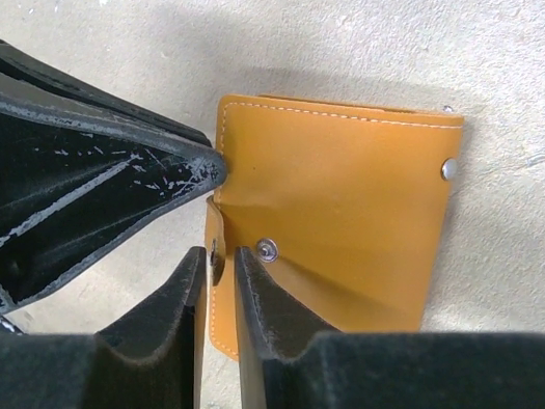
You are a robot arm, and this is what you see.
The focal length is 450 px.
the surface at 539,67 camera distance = 13.2cm
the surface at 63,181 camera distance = 12.4cm
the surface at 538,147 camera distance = 13.7cm
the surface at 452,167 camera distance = 13.7cm
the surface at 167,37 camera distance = 18.5cm
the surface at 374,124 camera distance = 13.8cm
